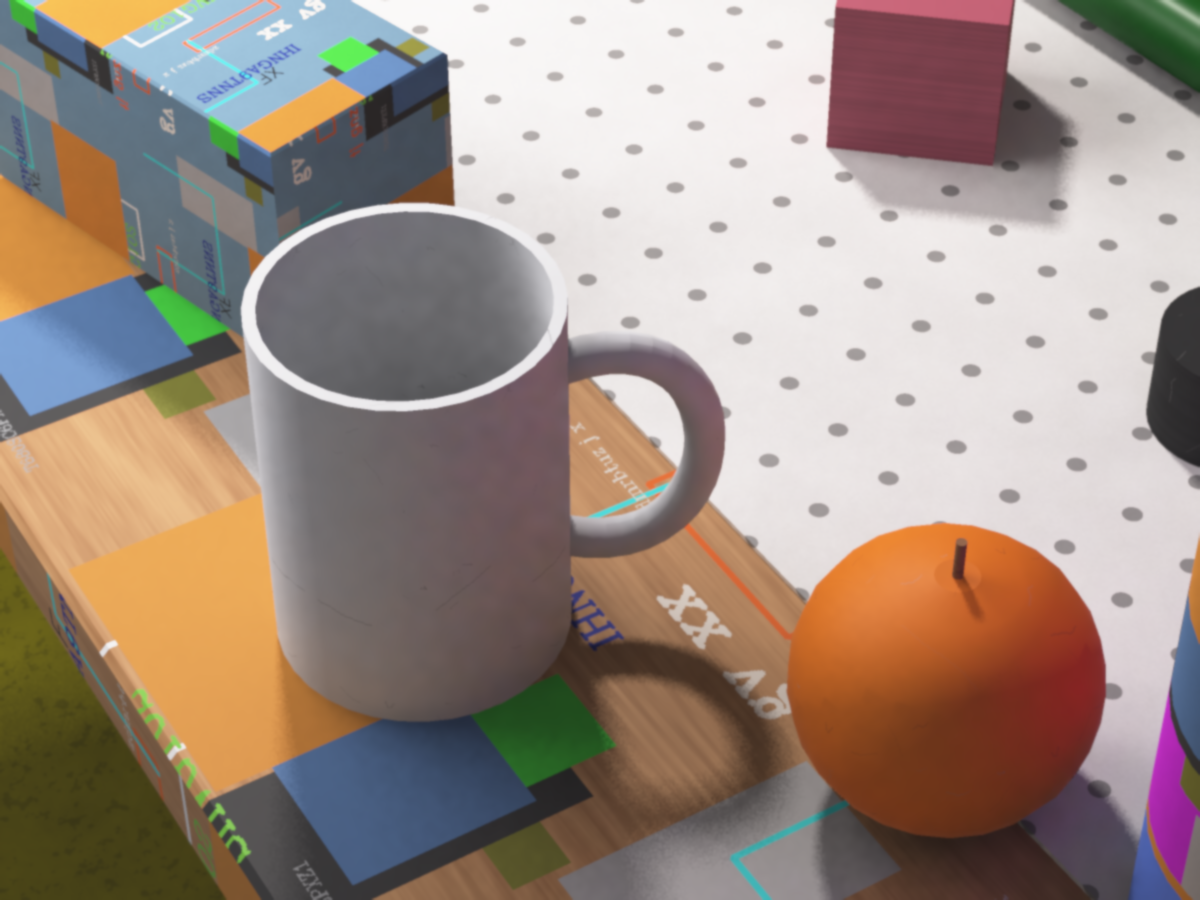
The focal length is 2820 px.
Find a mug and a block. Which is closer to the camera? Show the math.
Mug: pixel (446, 487), depth ≈ 61.9 cm
Block: pixel (919, 77), depth ≈ 81.2 cm
Depths: 61.9 < 81.2
Answer: mug
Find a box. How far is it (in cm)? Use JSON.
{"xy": [217, 126], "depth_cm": 72.4}
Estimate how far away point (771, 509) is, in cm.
72.0
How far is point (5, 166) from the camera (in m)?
0.821
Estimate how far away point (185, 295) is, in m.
0.783
